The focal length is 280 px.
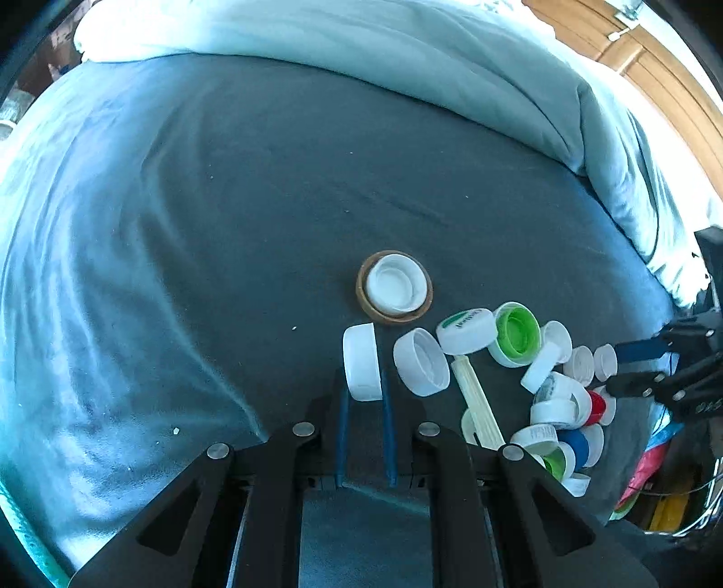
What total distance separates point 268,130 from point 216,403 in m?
0.164

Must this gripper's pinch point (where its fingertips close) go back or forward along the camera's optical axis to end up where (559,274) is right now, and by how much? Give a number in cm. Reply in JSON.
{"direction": "forward", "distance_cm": 3.2}

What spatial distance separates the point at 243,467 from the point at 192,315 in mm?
70

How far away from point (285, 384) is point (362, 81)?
26.0 cm

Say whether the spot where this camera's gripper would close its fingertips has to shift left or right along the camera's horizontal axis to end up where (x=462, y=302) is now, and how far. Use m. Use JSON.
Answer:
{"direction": "right", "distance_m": 0.052}

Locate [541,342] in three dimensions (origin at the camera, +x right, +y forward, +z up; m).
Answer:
(0.098, 0.128, -0.020)

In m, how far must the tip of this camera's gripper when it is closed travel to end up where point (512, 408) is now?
0.088

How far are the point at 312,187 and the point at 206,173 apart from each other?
6.6cm

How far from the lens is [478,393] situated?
0.117 meters

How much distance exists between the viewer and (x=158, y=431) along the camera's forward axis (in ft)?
0.283

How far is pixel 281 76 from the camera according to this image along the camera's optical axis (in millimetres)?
179

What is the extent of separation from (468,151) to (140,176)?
0.238m

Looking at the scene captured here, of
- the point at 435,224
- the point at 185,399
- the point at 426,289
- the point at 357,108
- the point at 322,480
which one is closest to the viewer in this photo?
the point at 322,480

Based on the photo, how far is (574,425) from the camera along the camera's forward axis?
10.4 cm

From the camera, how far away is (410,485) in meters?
0.065

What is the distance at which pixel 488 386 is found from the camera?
13.4 centimetres

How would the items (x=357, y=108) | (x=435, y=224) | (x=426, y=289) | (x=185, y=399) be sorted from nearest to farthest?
1. (x=185, y=399)
2. (x=426, y=289)
3. (x=435, y=224)
4. (x=357, y=108)

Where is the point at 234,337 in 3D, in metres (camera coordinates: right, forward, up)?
(-0.053, 0.106, -0.013)

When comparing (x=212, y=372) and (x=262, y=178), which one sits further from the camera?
(x=262, y=178)

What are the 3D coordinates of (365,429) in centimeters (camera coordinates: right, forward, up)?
(0.2, 11.4, -5.4)

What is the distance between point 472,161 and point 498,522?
0.220m

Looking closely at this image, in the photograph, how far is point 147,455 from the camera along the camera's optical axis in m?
0.078

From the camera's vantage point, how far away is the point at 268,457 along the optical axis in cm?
6.3

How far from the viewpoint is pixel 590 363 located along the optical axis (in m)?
0.138

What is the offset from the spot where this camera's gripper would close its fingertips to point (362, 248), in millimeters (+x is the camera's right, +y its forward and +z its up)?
(0, 4, 62)

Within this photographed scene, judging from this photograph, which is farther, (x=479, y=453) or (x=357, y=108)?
(x=357, y=108)

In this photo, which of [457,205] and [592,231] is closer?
[457,205]
